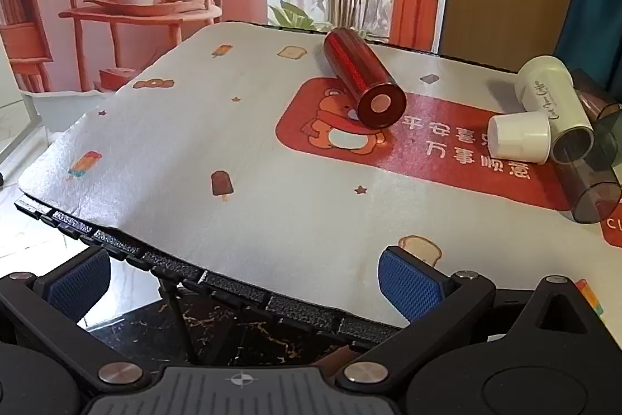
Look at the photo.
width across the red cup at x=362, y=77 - 55 millimetres.
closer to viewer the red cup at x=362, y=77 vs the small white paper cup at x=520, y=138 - The small white paper cup.
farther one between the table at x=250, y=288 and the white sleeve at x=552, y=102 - The white sleeve.
